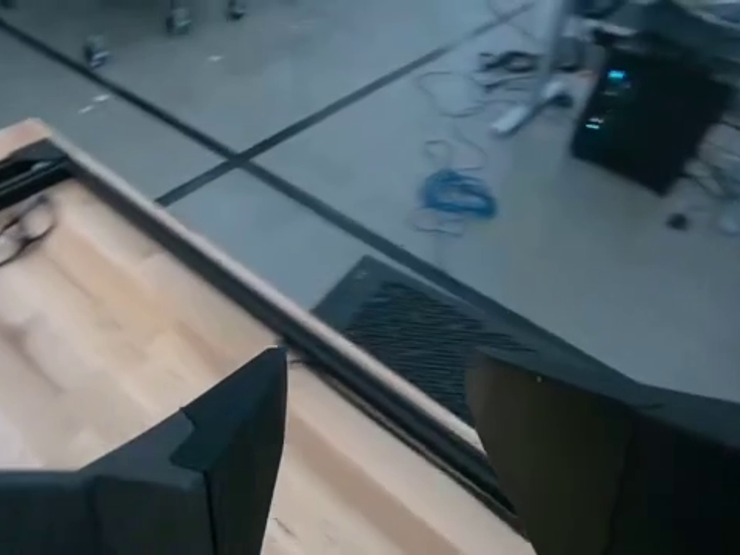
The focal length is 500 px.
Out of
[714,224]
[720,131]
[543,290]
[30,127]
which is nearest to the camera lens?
[30,127]

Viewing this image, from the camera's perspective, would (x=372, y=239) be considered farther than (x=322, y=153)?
No

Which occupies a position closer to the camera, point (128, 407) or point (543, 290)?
point (128, 407)

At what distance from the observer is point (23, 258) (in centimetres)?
54.5

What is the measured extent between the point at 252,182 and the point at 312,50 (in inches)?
52.41

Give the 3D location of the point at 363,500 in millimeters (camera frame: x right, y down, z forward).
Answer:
(-6, 181, 405)

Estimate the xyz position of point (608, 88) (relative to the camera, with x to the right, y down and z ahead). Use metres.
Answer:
(0.981, -0.782, 2.150)

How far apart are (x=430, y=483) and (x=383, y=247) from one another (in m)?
1.452

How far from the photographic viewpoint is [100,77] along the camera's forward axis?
2.546m

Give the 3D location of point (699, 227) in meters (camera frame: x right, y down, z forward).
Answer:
(1.292, -0.197, 2.071)

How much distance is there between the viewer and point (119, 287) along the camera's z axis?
531mm

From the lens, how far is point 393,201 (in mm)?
2035

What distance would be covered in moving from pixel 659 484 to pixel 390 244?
1804 mm

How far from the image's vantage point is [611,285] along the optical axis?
180.8 cm

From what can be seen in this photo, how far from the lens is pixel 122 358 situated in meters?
0.471

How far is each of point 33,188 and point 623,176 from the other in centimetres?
230.0

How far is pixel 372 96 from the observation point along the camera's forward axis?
8.597ft

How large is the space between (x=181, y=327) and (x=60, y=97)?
98.95 inches

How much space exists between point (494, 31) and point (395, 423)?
3.470m

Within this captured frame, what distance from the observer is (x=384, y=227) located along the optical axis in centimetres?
191.8

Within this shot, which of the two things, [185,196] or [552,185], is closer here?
[185,196]

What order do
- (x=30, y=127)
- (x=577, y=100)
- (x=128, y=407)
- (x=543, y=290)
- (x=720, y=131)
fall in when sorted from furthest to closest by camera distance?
(x=577, y=100)
(x=720, y=131)
(x=543, y=290)
(x=30, y=127)
(x=128, y=407)

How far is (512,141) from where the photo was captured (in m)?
2.420
